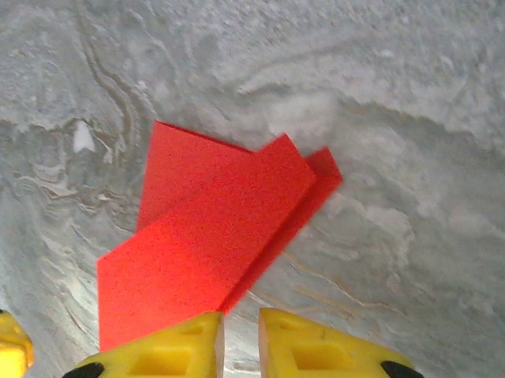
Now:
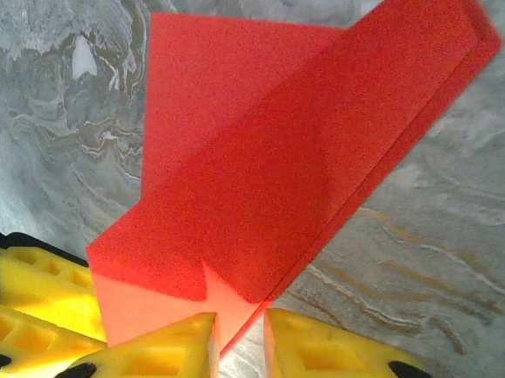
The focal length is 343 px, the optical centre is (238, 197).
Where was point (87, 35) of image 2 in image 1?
[87, 121]
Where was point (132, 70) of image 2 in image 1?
[123, 150]
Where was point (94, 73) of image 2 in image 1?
[92, 150]
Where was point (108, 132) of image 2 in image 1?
[103, 194]
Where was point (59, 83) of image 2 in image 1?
[62, 154]
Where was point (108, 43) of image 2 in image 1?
[104, 129]
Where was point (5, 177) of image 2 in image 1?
[5, 228]
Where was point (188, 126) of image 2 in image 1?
[164, 194]
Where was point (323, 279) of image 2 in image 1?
[257, 301]
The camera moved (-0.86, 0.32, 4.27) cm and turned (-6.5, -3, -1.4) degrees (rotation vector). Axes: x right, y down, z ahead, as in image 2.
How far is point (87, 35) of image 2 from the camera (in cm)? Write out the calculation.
Same point in image 1: (87, 121)
Lens distortion: small
Without the rotation = (87, 121) rotated by (6.5, 3, 1.4) degrees = (106, 78)
Shift in y = 78 - 35 = 43 px
Pixels from centre = 78 - 197 = -119 px
Depth = (focal length × move down - pixels from centre × move ahead) / shift = (343 × 0.32 - (-119) × 4.27) / 43 = (109.76 - (-508.13)) / 43 = 617.89 / 43 = 14.4 cm
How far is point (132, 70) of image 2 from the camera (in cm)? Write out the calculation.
Same point in image 1: (123, 150)
Lens distortion: small
Without the rotation = (123, 150) rotated by (6.5, 3, 1.4) degrees = (142, 108)
Shift in y = 108 - 70 = 38 px
Pixels from centre = 108 - 197 = -89 px
Depth = (focal length × move down - pixels from centre × move ahead) / shift = (343 × 0.32 - (-89) × 4.27) / 38 = (109.76 - (-380.03)) / 38 = 489.79 / 38 = 12.9 cm
